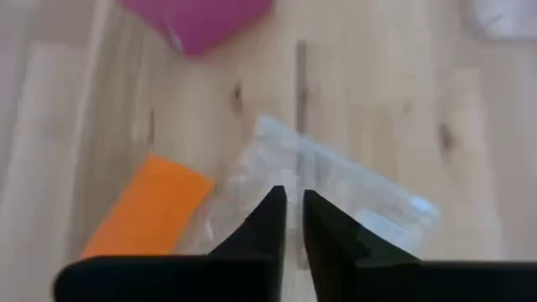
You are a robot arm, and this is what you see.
- forward reach from the jaw tips to the orange roll: 48 mm.
- the orange roll alignment move from the gripper axis: Left 88 mm and down 43 mm.
